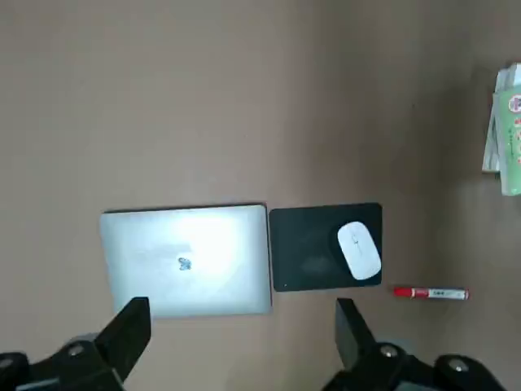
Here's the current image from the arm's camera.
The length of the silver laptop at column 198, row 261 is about 30.2 cm.
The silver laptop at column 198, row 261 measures 20.8 cm across.
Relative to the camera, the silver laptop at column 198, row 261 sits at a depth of 58.9 cm.
